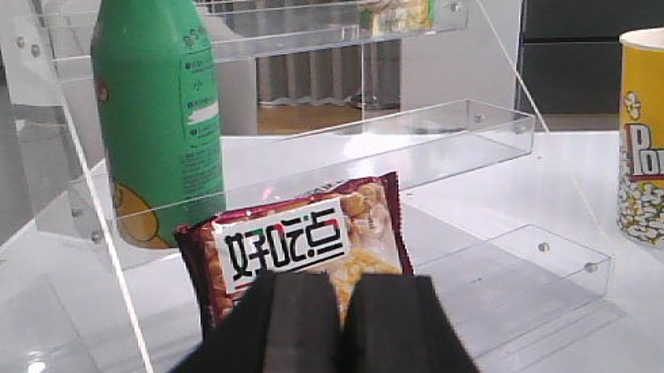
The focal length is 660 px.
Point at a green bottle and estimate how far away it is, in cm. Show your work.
Location: (156, 87)
Edge pixels: (92, 66), (210, 50)
Size in the image = √((210 − 92)² + (66 − 50)²) = 119 px
True size ≈ 6.3 cm
Depth = focal length × true size ÷ size in the image = 660 × 6.3 ÷ 119 = 34.9 cm
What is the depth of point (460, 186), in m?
0.747
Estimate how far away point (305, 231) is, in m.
0.377
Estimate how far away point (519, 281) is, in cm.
54.3
